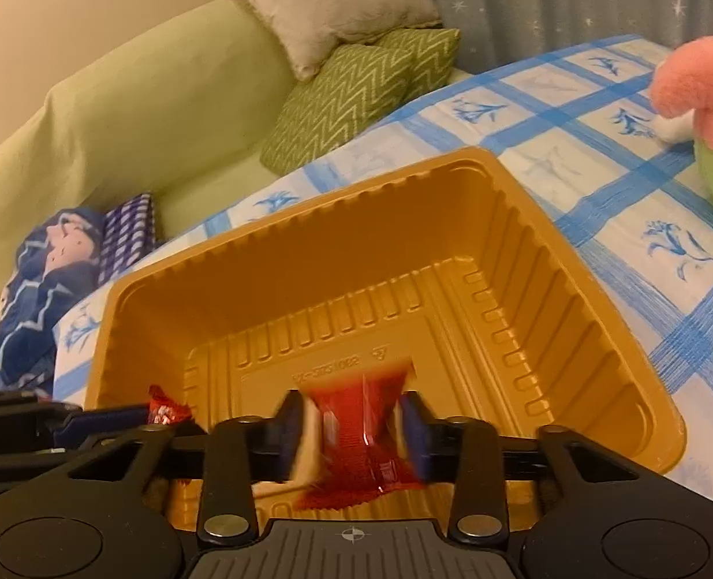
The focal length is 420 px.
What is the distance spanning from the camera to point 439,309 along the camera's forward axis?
0.267 m

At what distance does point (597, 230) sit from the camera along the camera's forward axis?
0.880ft

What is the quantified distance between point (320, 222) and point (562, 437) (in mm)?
208

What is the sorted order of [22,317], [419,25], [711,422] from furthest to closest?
[419,25] → [22,317] → [711,422]

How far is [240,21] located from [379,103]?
0.506 metres

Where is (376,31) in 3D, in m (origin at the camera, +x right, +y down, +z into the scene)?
(0.049, -0.625, 0.914)

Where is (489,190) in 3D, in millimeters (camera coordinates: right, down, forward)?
(78, -59, 242)

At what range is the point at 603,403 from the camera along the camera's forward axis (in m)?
0.161

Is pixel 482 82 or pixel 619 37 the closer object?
pixel 482 82

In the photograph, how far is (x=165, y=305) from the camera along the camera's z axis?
280mm

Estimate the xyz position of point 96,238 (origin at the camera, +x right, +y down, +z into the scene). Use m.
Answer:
(-0.603, -0.122, 0.869)

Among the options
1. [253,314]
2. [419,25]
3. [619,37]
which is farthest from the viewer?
[419,25]

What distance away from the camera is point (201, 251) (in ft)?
0.868

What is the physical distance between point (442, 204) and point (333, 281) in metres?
0.087

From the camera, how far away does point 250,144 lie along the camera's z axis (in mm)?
1142

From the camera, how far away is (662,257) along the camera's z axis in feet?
0.778

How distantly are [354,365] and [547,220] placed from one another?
0.455ft

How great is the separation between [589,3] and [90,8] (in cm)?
126.2

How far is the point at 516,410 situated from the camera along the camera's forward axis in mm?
211

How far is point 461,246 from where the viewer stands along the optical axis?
0.927ft

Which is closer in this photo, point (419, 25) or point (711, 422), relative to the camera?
point (711, 422)

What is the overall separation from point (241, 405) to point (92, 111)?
1.017 metres

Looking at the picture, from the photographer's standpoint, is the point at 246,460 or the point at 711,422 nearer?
the point at 246,460
